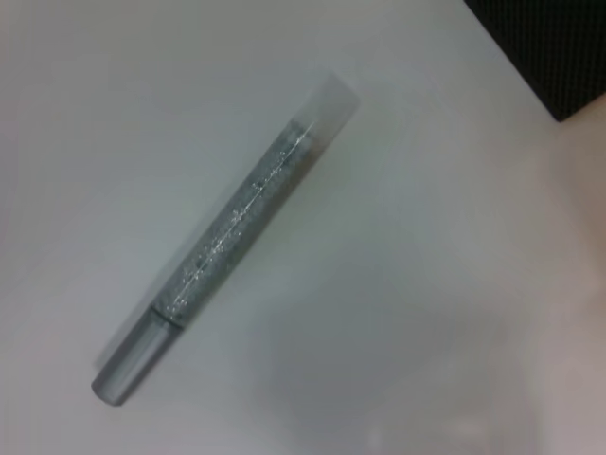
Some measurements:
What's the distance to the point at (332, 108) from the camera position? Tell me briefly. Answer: Depth: 0.200m.
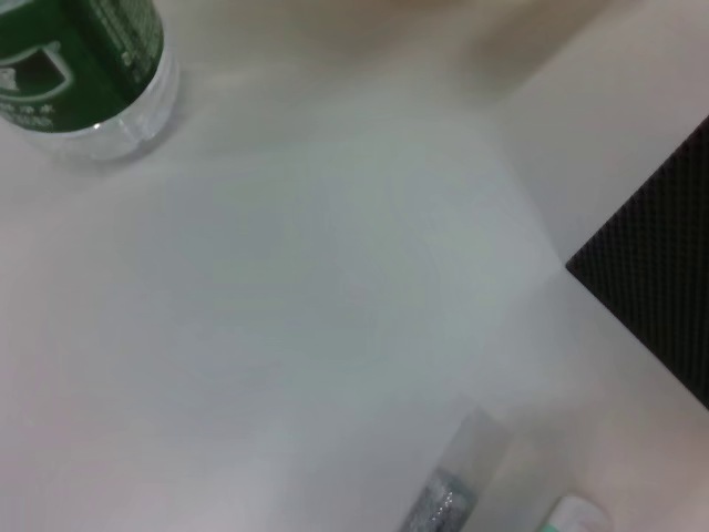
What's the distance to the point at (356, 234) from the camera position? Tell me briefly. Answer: Depth: 0.215m.
